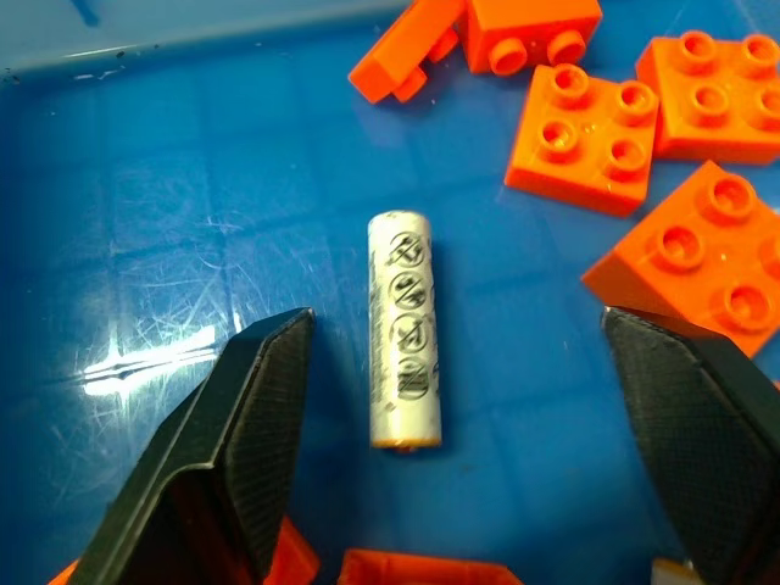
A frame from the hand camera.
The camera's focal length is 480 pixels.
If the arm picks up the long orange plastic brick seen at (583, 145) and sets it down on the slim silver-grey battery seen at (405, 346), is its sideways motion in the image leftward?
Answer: yes
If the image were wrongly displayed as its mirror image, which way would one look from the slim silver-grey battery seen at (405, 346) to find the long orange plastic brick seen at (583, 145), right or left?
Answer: left
